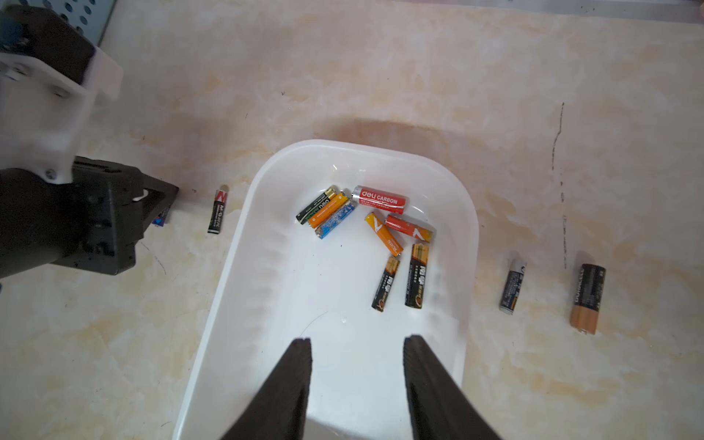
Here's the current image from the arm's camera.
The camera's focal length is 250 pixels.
The distance between the lens and the table at pixel (x=380, y=77) is 272mm.
The distance from the camera to the storage box at pixel (x=304, y=297) is 227mm.
A straight line from the spot at pixel (x=603, y=199) to the table at pixel (x=380, y=77) would be 236mm long.
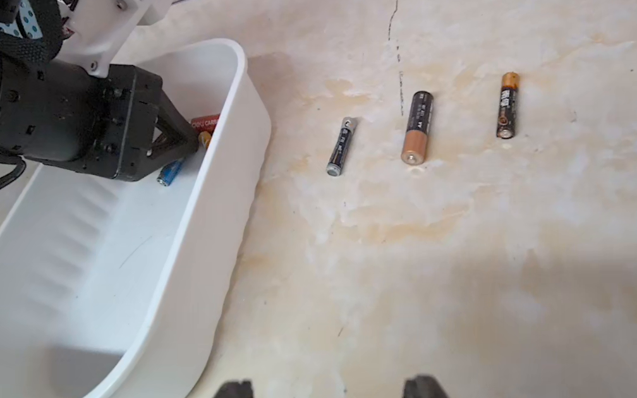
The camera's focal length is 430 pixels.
The distance between the lens and the marbled worktop at pixel (x=630, y=256) is 196mm.
The distance from the camera to the spot at pixel (x=65, y=366) is 291mm.
A straight line from the marbled worktop at pixel (x=630, y=256) to the spot at pixel (x=37, y=307) would be 357mm long.
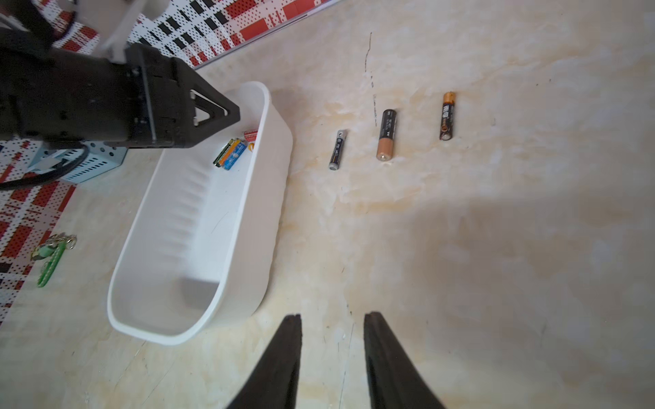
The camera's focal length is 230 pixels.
The distance between the lens and the spot at pixel (x=501, y=284) is 153mm.
The distance from the camera to the shallow white plastic storage box at pixel (x=270, y=198) is 227mm.
A straight line from the shallow white plastic storage box at pixel (x=270, y=198) to the beige marbled tabletop at pixel (x=497, y=212) would be 192mm long.
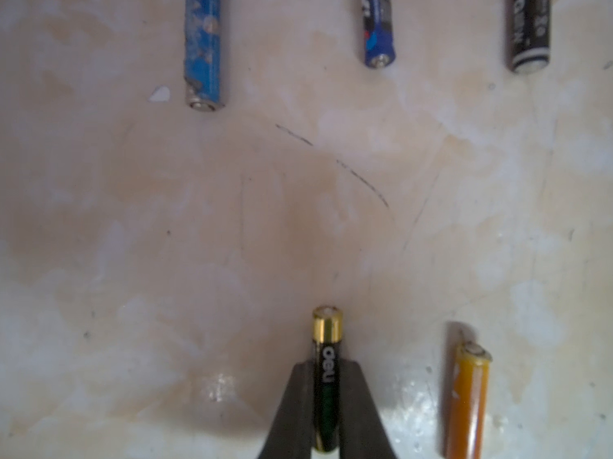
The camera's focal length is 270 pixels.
The distance between the lens and the black battery at pixel (x=529, y=22) is 83mm.
The distance from the camera to the table at pixel (x=98, y=234) is 103mm.
A straight line from the black battery at pixel (x=529, y=22) to the black-and-gold battery at pixel (x=327, y=332) would be 115mm long.
